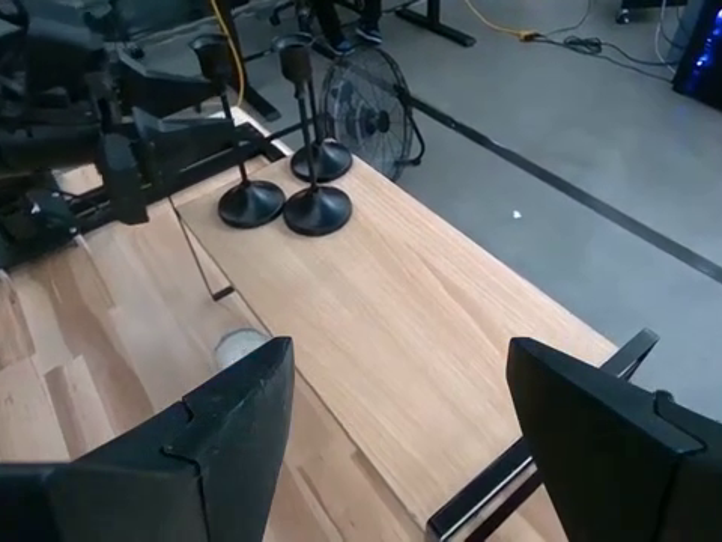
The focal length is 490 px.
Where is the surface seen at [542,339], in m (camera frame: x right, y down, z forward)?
(0.138, 0.052, 0.369)

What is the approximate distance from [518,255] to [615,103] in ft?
4.043

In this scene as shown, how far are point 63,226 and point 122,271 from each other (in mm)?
131

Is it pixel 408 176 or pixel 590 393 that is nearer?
pixel 590 393

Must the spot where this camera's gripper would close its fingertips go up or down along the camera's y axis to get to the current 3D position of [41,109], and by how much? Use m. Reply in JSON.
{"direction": "up", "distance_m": 0.126}

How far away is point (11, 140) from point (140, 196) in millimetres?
93

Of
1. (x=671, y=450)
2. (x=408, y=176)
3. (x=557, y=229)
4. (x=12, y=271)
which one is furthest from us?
(x=408, y=176)

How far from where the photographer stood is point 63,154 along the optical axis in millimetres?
340

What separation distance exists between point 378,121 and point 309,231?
4.913 feet

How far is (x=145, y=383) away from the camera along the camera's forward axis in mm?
540

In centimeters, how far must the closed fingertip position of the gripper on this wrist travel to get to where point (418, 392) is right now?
24.9

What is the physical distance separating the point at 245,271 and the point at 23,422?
12.27 inches

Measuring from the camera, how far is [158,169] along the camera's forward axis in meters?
0.351

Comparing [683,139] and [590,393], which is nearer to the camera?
[590,393]

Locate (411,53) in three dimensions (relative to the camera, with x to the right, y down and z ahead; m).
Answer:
(0.309, -1.329, 2.979)

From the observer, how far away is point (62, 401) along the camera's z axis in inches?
20.97

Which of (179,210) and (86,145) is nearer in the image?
(86,145)

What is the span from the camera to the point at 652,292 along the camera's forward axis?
63.60 inches

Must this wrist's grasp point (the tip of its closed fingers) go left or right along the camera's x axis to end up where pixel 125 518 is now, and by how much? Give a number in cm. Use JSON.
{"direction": "left", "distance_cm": 3.2}

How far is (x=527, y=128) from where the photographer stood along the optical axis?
232.8cm

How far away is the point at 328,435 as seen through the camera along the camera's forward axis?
18.99 inches

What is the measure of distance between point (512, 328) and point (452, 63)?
110.14 inches

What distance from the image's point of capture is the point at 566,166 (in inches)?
83.26

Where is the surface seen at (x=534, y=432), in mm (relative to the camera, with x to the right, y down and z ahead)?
(34, 31, 94)

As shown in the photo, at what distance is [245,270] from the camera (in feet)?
1.454

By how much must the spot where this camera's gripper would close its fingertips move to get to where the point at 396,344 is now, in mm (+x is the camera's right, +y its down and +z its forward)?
(16, 37, 266)

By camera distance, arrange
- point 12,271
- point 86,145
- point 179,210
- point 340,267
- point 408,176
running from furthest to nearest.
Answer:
point 408,176 > point 12,271 > point 179,210 > point 340,267 > point 86,145
